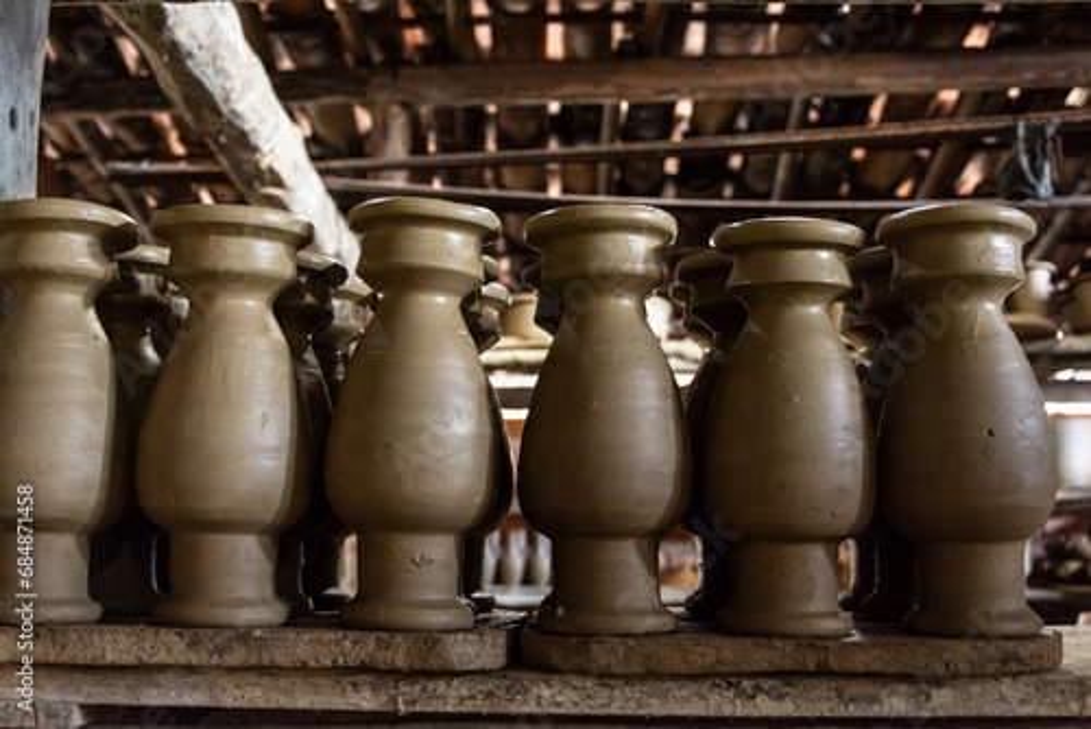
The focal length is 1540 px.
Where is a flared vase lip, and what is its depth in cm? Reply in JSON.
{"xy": [238, 219], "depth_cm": 108.6}
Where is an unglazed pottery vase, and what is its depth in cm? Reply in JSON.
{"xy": [413, 417], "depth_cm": 105.5}
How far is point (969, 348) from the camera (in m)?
1.080
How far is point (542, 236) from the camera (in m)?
1.116
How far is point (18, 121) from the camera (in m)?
1.292
